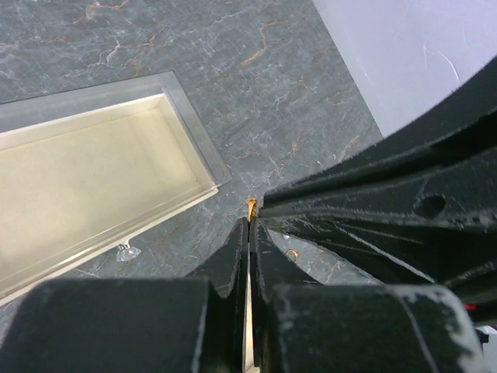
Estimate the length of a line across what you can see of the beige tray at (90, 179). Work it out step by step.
Physical span ≈ 13.2 cm
Opposite edges: (45, 122), (109, 247)
Span in the image = √((109 − 45)² + (247 − 122)²) = 140 px
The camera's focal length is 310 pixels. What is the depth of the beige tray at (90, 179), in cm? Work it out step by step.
Distance from the camera = focal length × physical span / span in the image = 310 × 13.2 / 140 = 29.2 cm
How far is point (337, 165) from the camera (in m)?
0.128
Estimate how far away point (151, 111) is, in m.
0.365
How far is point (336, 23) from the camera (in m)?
0.707
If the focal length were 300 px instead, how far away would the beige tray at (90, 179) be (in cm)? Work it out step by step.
Distance from the camera = focal length × physical span / span in the image = 300 × 13.2 / 140 = 28.3 cm
